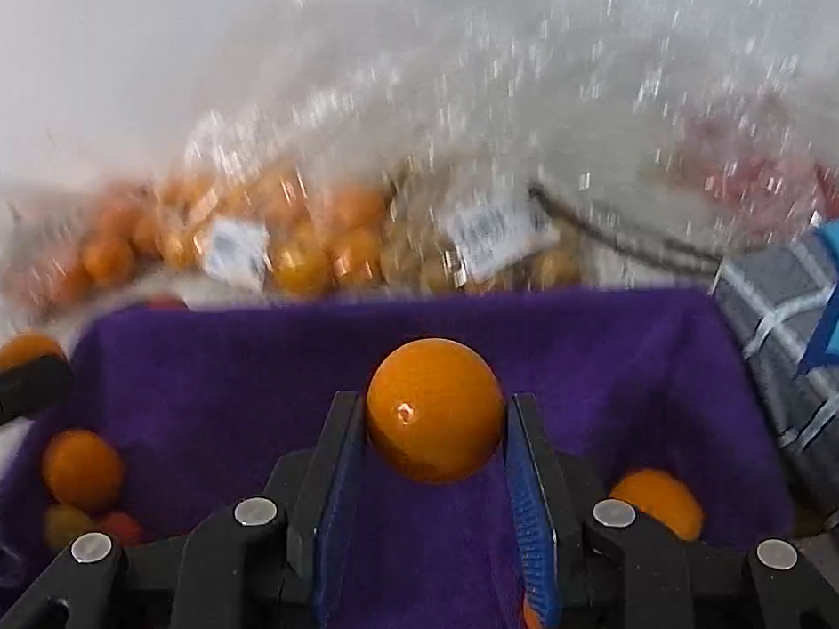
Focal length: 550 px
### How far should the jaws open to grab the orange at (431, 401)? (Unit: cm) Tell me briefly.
The real-world width of the orange at (431, 401) is close to 2.9cm.

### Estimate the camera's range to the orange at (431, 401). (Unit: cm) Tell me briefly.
Seen from the camera, the orange at (431, 401) lies at a depth of 10.8cm.

